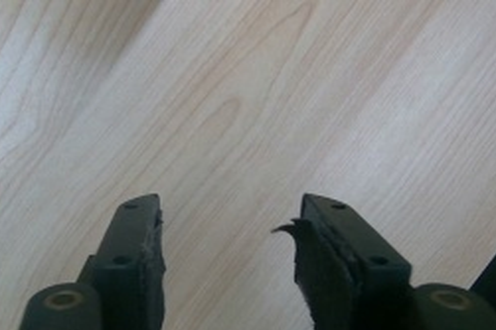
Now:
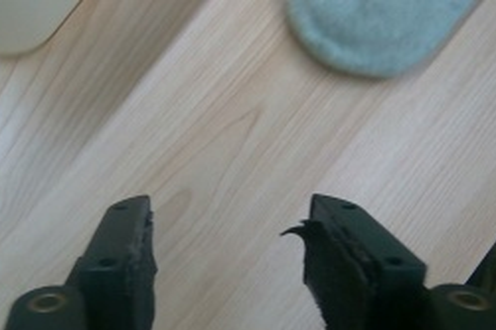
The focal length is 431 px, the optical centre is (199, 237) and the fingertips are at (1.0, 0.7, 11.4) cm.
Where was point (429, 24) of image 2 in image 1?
out of view
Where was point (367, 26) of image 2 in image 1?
out of view
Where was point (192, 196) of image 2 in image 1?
[241, 103]
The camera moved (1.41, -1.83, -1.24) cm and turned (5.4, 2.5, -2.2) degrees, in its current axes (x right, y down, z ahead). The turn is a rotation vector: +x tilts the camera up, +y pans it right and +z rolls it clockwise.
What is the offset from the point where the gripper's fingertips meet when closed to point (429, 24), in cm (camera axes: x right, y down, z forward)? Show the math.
Match in image 1: out of view, so can't triangulate
Estimated depth: about 19.0 cm
Right of the camera: about 10.3 cm
Down from the camera: about -9.5 cm
From the fingertips = (right, down, depth) - fingertips = (10.3, -9.5, 19.0) - (1.0, 0.7, 11.4) = (9.3, -10.2, 7.6) cm
Between the fingers? no
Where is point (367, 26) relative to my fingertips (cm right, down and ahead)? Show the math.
Match in image 1: out of view, so can't triangulate
Estimated depth: about 18.5 cm
Right of the camera: about 7.3 cm
Down from the camera: about -9.2 cm
From the fingertips = (right, down, depth) - fingertips = (7.3, -9.2, 18.5) - (1.0, 0.7, 11.4) = (6.3, -9.9, 7.1) cm
Between the fingers? no
